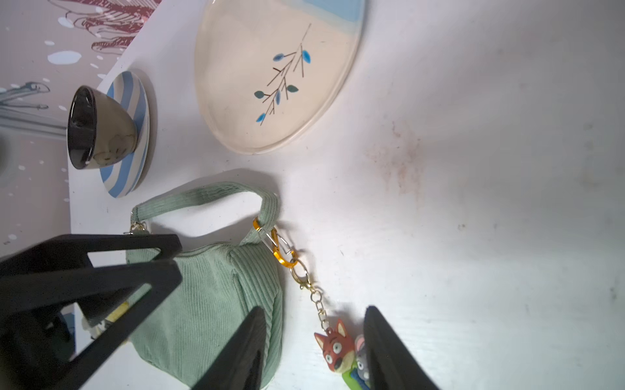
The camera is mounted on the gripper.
As a diptych made by cutting this image in two, which panel shows the part of the striped plate at [141, 151], left or right?
Answer: left
Suppose the striped plate at [141, 151] moved straight down the image without any sideways drift. Would it end up in the right half of the frame?
Answer: no
